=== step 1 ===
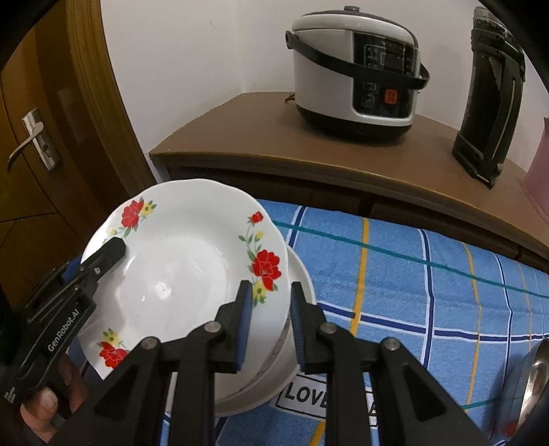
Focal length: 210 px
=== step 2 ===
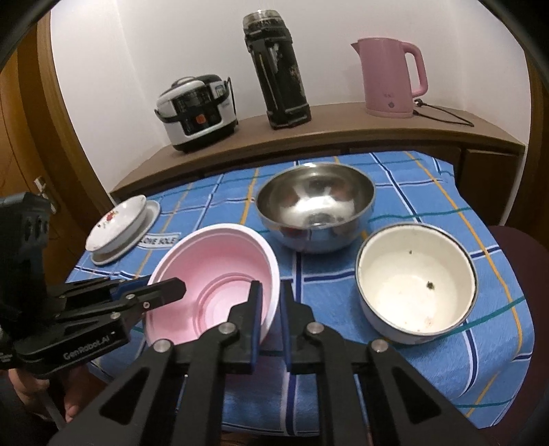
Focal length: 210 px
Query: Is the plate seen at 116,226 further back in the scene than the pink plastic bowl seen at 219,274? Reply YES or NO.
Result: YES
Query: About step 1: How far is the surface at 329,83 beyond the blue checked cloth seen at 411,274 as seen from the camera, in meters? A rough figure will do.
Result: 0.03 meters
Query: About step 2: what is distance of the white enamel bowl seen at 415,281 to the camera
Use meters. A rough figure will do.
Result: 0.16 meters
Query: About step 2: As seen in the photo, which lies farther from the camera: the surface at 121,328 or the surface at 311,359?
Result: the surface at 121,328
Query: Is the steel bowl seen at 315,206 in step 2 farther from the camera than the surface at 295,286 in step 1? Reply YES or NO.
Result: YES
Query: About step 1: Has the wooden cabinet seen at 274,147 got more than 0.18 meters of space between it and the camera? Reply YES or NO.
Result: YES
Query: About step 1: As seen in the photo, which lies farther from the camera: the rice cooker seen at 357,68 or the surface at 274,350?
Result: the rice cooker seen at 357,68
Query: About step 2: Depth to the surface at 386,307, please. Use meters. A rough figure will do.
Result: 0.15 meters
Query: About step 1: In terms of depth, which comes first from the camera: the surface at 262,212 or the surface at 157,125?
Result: the surface at 262,212
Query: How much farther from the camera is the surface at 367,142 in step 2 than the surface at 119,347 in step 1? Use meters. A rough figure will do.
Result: 0.28 meters
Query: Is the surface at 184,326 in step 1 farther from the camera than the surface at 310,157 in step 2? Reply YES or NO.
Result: NO
